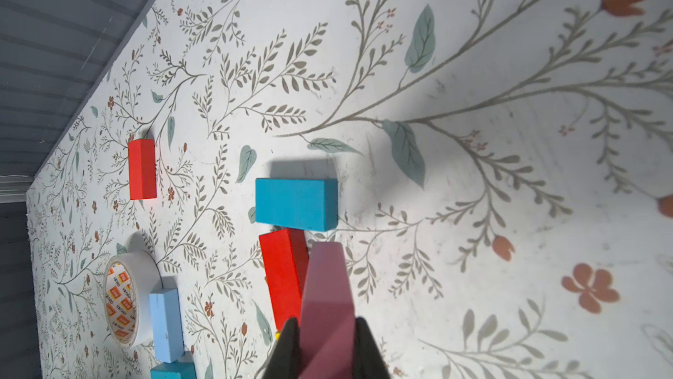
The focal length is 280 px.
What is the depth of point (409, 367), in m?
0.153
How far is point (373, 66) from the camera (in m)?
0.163
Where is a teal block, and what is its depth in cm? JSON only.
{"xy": [292, 203], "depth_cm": 17.9}
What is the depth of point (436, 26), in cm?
14.3
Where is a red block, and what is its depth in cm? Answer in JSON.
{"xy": [139, 147], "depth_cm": 29.5}
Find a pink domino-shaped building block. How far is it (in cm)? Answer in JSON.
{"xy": [328, 307], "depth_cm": 7.9}
